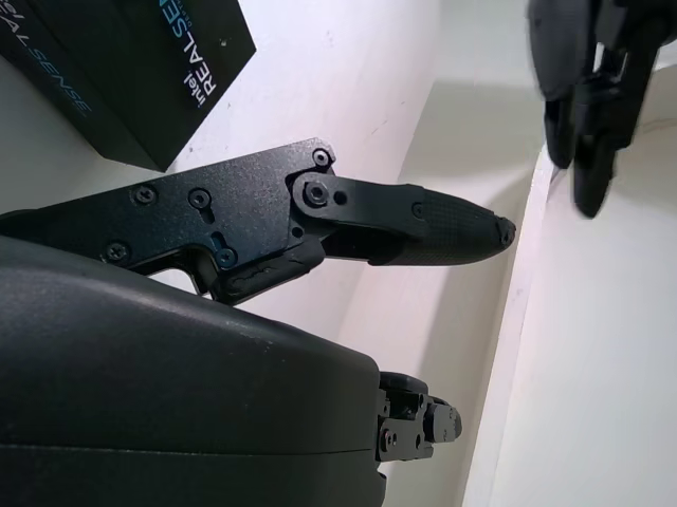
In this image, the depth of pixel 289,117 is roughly 15 in.
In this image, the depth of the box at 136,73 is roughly 7 in.
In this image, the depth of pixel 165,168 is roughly 8 in.
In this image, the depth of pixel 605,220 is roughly 34 in.
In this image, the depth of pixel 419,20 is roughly 29 in.
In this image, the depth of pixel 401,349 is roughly 32 in.
